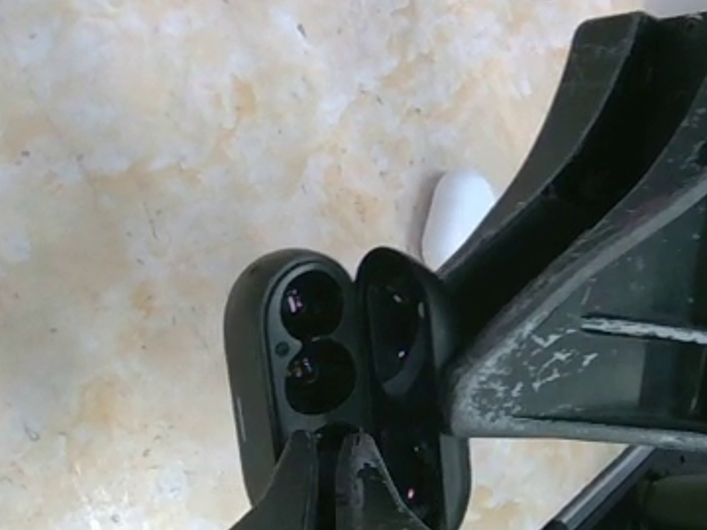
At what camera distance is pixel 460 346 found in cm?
16.4

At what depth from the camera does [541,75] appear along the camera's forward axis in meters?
0.571

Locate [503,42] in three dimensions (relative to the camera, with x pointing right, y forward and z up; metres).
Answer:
(0.094, 0.551, 0.139)

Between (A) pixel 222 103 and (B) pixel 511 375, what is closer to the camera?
(B) pixel 511 375

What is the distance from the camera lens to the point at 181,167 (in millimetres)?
376

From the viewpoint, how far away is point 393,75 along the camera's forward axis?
18.81 inches

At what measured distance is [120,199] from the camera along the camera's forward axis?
1.158ft

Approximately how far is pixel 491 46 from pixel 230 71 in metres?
0.203

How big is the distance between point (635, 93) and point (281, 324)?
11.5cm

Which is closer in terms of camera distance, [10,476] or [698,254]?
[698,254]

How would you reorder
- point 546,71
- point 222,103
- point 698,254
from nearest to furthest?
1. point 698,254
2. point 222,103
3. point 546,71

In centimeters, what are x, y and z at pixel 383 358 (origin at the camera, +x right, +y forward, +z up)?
(0.6, 16.8, -1.9)

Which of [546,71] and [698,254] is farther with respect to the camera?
[546,71]

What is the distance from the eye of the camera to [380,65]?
473mm

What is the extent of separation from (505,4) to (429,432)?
45.2 cm

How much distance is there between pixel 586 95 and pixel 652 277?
5.9 centimetres

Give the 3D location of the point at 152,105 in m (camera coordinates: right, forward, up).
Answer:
(-0.087, 0.372, 0.068)

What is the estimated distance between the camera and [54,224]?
0.332m

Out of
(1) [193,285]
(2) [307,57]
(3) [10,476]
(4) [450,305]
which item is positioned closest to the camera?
(4) [450,305]

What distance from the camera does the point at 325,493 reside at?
0.119 metres

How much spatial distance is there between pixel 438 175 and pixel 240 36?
13.8cm

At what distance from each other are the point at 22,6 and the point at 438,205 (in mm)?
224

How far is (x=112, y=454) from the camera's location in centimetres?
32.6
